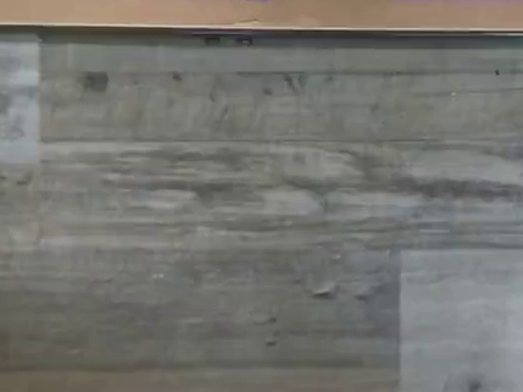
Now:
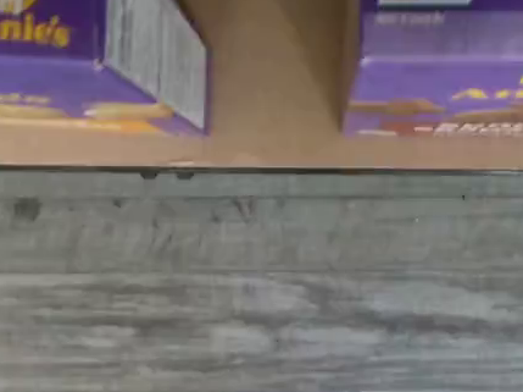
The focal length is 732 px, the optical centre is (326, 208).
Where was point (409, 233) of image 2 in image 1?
[446, 106]
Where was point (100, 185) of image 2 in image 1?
[162, 60]
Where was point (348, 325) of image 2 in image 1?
[389, 190]
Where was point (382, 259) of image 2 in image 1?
[421, 130]
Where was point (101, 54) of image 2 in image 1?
out of view
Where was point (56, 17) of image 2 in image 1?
out of view
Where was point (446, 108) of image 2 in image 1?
out of view
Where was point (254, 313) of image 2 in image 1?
[303, 179]
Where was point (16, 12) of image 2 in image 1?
out of view
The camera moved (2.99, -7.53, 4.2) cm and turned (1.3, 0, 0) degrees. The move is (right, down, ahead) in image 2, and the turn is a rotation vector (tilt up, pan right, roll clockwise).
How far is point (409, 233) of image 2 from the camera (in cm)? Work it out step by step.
Match in image 1: (446, 106)
Lens distortion: small
Without the rotation = (446, 106) rotated by (-1.3, 0, 0) degrees = (446, 123)
Shift in y = 123 - 233 = -110 px
Pixels from centre = 123 - 208 = -85 px
Depth = (focal length × move down - pixels from centre × move ahead) / shift = (732 × (-7.53) - (-85) × 4.2) / (-110) = (-5511.96 - (-357)) / (-110) = -5154.96 / (-110) = 46.9 cm
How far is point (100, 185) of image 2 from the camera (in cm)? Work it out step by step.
Match in image 1: (162, 60)
Lens distortion: small
Without the rotation = (162, 60) rotated by (-1.3, 0, 0) degrees = (163, 77)
Shift in y = 77 - 185 = -108 px
Pixels from centre = 77 - 208 = -131 px
Depth = (focal length × move down - pixels from centre × move ahead) / shift = (732 × (-7.53) - (-131) × 4.2) / (-108) = (-5511.96 - (-550.2)) / (-108) = -4961.76 / (-108) = 45.9 cm
